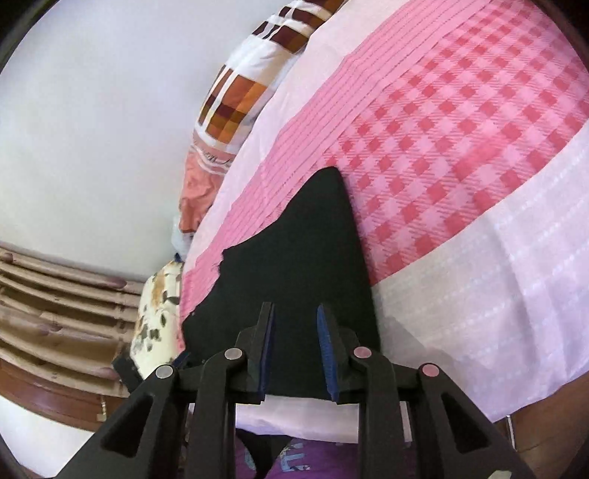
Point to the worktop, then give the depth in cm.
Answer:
Not in view
From the camera, how far is the surface at (439,132)? Answer in cm.
Answer:
13.7
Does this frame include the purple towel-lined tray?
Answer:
No
At which pixel can you see the floral pillow, and how far away, in cm?
Answer:
(156,314), 79.9 centimeters
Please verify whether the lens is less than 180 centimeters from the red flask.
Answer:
Red flask not visible
